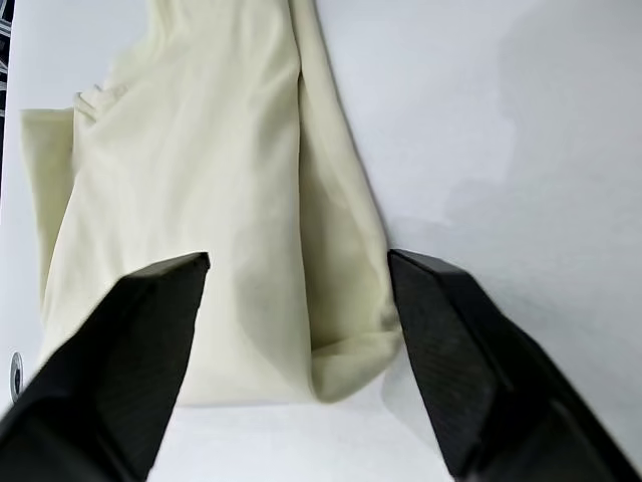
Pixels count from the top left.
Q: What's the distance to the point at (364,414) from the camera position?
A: 0.103m.
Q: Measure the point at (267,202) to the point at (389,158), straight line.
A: 0.046m.
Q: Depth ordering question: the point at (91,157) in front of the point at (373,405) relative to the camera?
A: No.
